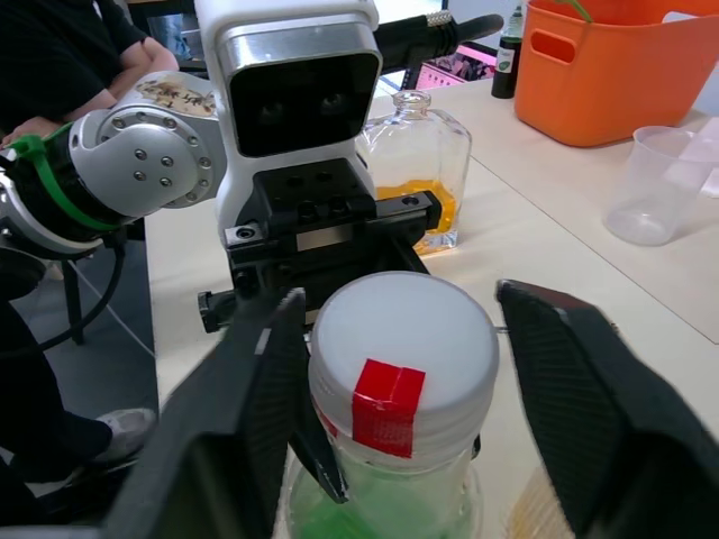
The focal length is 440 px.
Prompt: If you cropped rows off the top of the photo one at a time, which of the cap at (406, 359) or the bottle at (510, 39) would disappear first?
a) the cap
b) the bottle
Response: b

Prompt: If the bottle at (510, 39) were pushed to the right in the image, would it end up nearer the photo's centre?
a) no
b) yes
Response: a

